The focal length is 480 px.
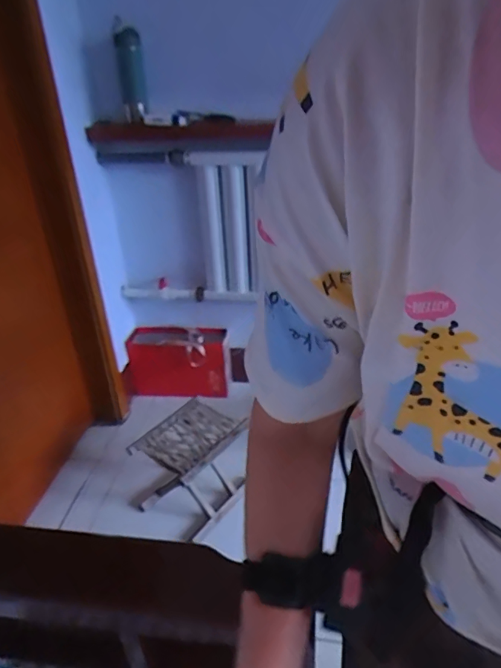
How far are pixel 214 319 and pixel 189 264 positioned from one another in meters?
0.23

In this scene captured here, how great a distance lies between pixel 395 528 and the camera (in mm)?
470

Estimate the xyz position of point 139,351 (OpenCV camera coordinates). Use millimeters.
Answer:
(-437, 68, 1886)

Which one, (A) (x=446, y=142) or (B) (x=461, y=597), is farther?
(B) (x=461, y=597)

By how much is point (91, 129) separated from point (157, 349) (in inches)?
32.59

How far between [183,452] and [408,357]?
3.845ft

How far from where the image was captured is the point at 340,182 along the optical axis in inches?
8.57

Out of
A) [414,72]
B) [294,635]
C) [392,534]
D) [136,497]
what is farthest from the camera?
[136,497]

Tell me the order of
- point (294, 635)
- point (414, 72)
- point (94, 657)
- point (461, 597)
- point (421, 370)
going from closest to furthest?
point (414, 72), point (421, 370), point (294, 635), point (461, 597), point (94, 657)

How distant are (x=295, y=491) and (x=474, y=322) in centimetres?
21.7

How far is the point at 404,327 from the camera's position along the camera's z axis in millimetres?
238

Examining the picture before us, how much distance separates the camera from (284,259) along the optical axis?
260 mm

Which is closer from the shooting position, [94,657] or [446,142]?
[446,142]

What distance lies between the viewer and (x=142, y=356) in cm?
189.7

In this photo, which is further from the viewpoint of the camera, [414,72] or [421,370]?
[421,370]

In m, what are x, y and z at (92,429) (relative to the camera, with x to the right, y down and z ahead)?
(-0.579, 0.351, 1.764)

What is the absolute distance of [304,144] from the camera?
0.729ft

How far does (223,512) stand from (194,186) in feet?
3.38

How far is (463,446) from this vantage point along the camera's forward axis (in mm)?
264

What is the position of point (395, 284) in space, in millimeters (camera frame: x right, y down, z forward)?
(69, -24, 231)

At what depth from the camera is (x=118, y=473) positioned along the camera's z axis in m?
1.58

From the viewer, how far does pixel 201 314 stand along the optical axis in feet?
6.02

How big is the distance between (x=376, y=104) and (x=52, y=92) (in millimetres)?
1489
